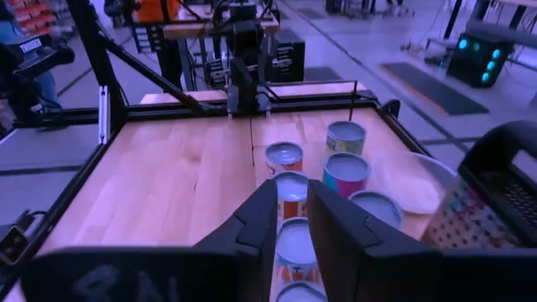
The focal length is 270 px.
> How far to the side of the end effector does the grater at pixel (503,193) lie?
Right by 21.4 centimetres.
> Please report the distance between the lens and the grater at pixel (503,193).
About 25.2 centimetres.
